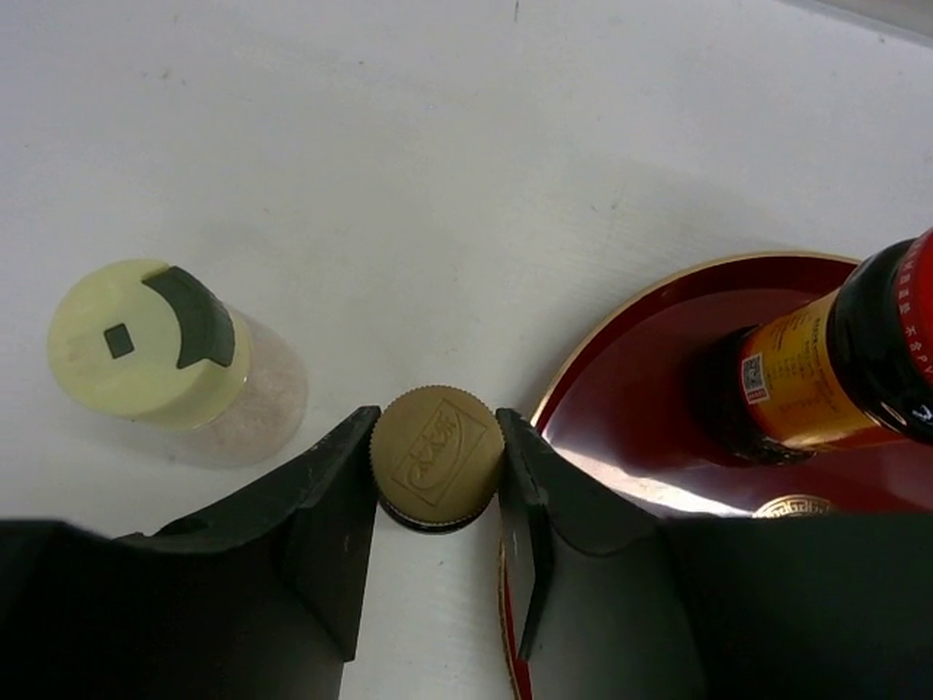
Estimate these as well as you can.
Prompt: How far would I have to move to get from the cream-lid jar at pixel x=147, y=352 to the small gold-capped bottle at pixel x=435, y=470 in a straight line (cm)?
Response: 9.5 centimetres

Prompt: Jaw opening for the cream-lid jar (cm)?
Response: 4.2 centimetres

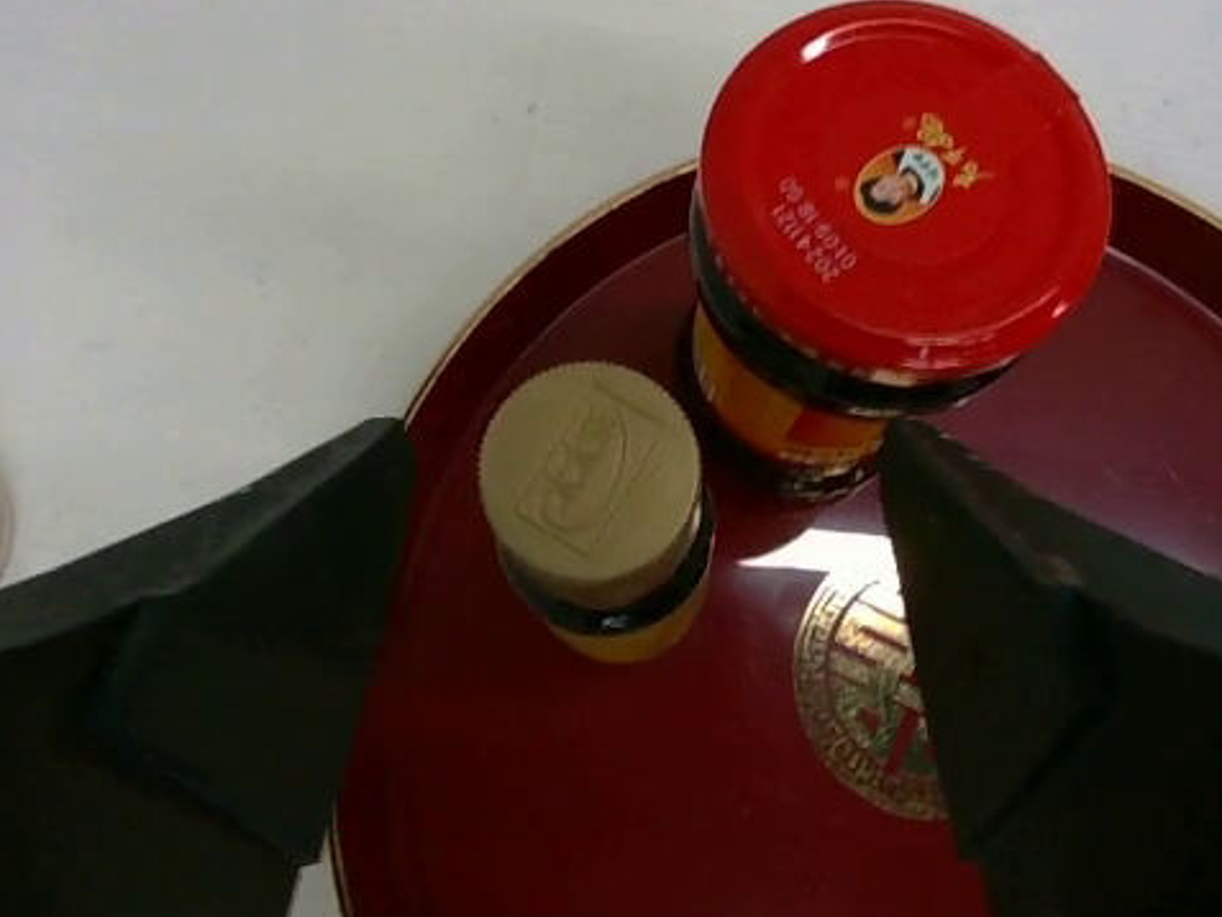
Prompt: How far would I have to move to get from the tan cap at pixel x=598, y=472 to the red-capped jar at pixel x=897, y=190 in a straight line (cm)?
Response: 6.8 centimetres

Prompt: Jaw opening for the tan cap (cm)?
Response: 2.7 centimetres

